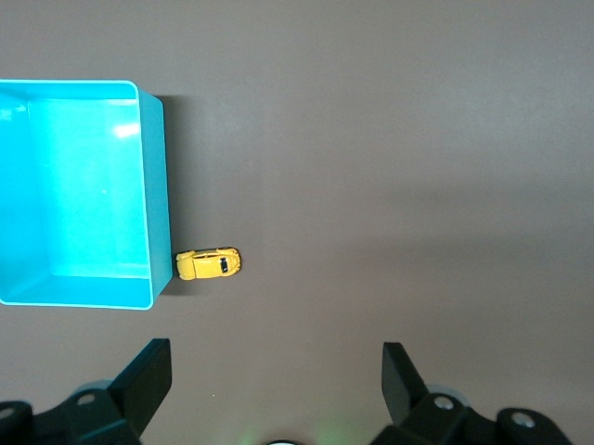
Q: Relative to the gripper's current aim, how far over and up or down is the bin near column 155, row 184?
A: 20.7 centimeters left, 9.1 centimeters up
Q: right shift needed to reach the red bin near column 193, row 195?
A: not in view
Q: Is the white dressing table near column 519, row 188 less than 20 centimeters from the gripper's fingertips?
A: not found
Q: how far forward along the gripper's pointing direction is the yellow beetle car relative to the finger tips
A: 41.9 centimeters
